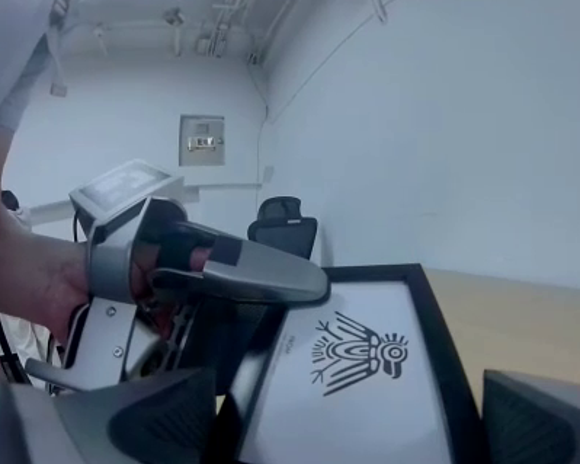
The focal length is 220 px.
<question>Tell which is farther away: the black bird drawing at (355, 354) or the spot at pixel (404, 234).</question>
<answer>spot at pixel (404, 234)</answer>
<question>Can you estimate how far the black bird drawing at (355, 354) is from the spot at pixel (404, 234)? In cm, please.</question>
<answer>91.8</answer>
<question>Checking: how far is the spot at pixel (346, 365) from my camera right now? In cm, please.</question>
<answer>8.8</answer>
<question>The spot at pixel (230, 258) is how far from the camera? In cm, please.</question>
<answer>12.5</answer>
